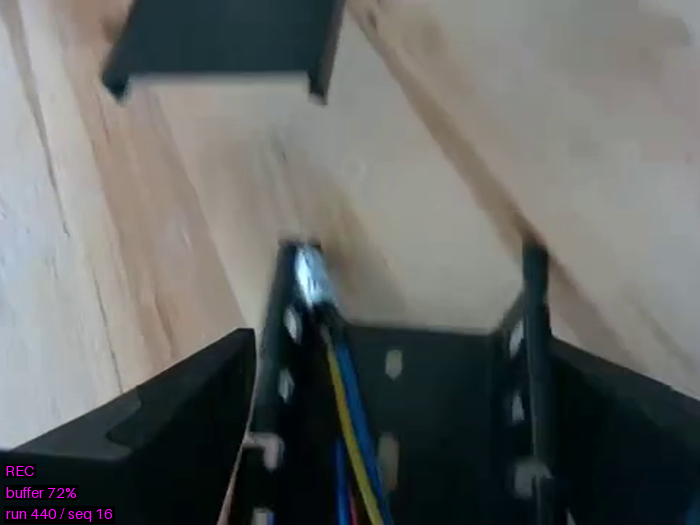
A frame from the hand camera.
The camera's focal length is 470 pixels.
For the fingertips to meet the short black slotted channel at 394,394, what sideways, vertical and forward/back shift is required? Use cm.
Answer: Right by 0.4 centimeters, down by 1.7 centimeters and forward by 0.6 centimeters.
